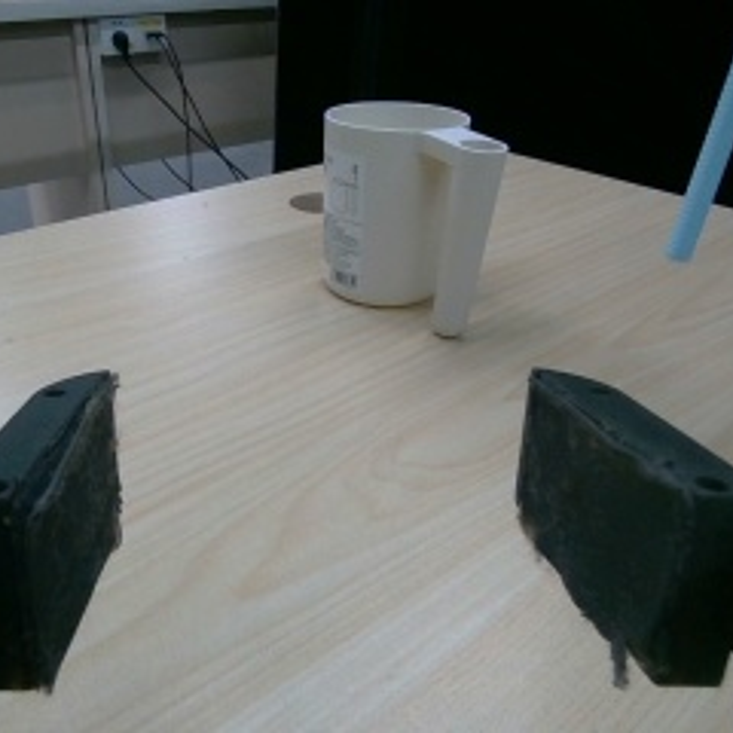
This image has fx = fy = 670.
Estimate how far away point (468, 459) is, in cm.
26.5
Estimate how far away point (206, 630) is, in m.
0.198
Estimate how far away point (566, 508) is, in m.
0.089
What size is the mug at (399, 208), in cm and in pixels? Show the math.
Real span ≈ 11.7 cm
Endpoints: (378, 303), (423, 104)
Span in the image = sqrt((423 - 378)^2 + (303 - 104)^2) = 204 px
